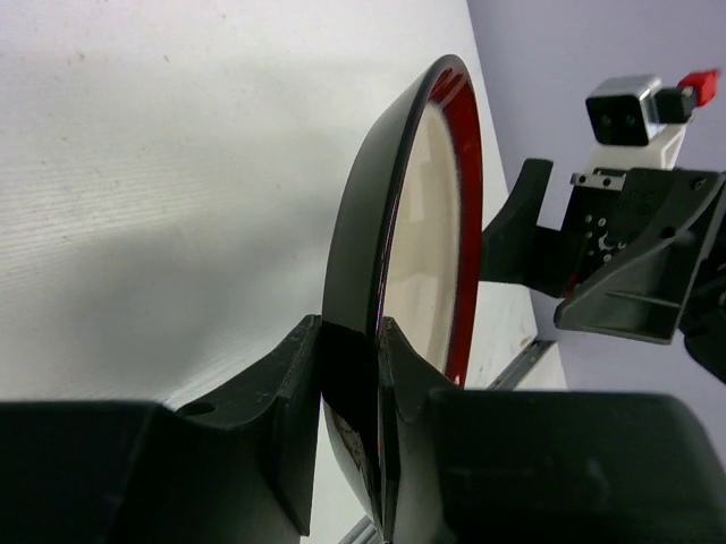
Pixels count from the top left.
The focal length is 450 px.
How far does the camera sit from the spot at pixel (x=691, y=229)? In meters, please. That's 0.240 meters.
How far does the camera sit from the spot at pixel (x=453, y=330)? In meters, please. Maybe 0.283 meters.
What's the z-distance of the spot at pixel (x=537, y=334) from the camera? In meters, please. That's 0.804 meters.
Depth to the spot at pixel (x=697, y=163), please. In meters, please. Depth: 0.595 meters.
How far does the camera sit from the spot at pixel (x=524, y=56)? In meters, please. 0.687 meters.
